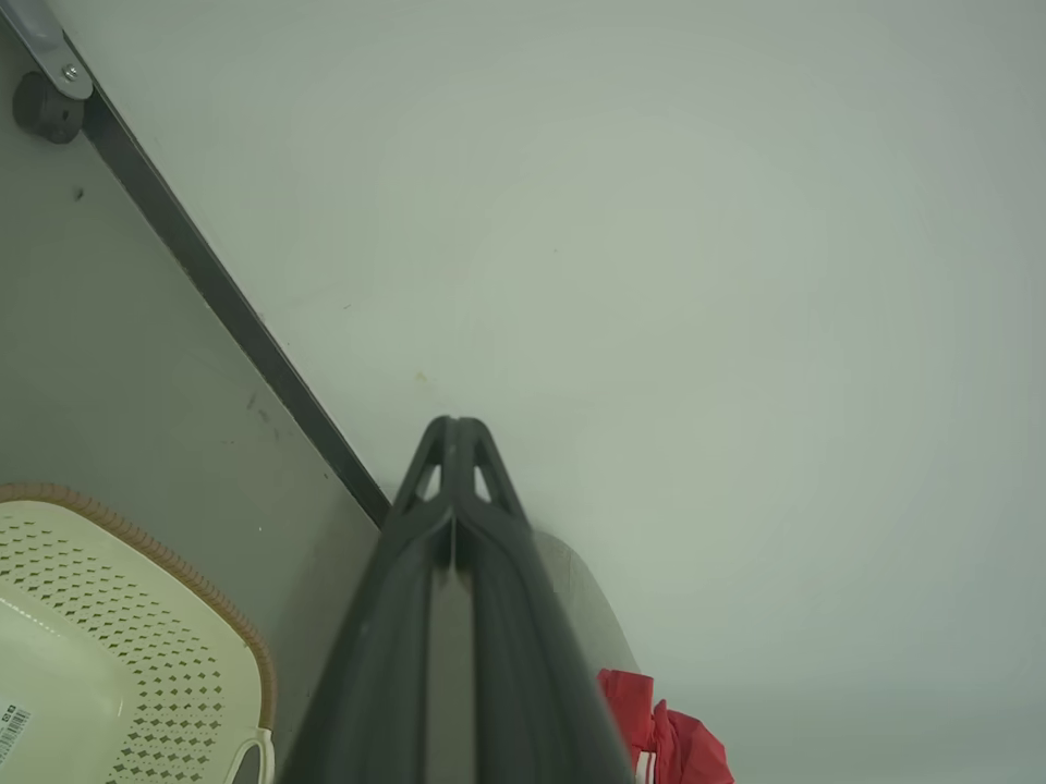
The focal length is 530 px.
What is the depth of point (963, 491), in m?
0.624
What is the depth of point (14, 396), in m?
0.438
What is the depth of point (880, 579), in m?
0.738
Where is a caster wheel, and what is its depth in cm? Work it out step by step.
Pixel: (49, 112)
Edge pixels: (14, 92), (81, 126)
Apparent size = sqrt((81 - 14)**2 + (126 - 92)**2) = 75 px
Actual size ~ 6.5 cm
Distance = focal length * actual size / apparent size = 530 * 6.5 / 75 = 45.9 cm
